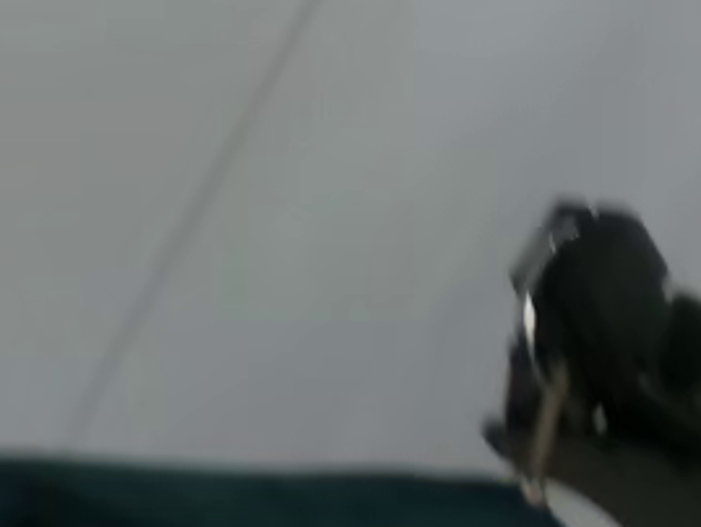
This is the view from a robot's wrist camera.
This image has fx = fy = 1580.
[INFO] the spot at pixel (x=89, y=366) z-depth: 69 centimetres
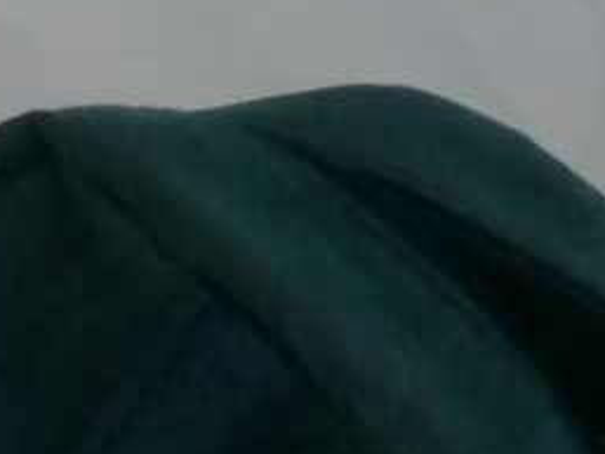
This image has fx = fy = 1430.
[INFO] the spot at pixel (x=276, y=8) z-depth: 59 centimetres
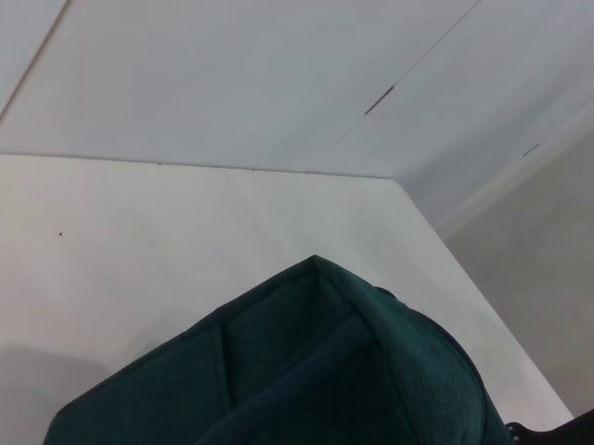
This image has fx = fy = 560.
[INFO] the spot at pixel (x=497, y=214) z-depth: 151 centimetres
